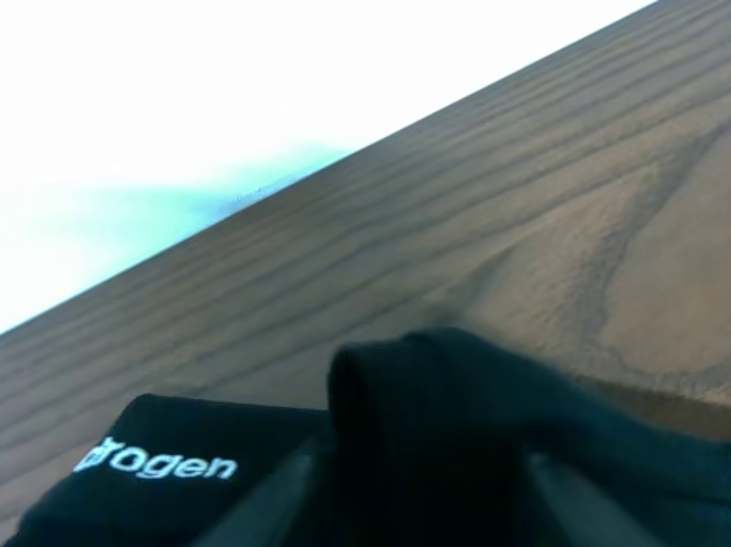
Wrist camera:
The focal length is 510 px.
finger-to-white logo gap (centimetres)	5.9
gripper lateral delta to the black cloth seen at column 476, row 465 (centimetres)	right: 1.0
